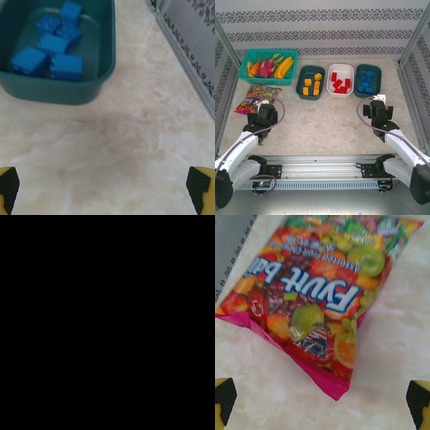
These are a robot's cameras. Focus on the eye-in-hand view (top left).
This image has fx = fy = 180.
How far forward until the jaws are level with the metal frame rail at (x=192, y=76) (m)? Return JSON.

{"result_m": 0.295}

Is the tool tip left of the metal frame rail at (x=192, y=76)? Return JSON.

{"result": true}

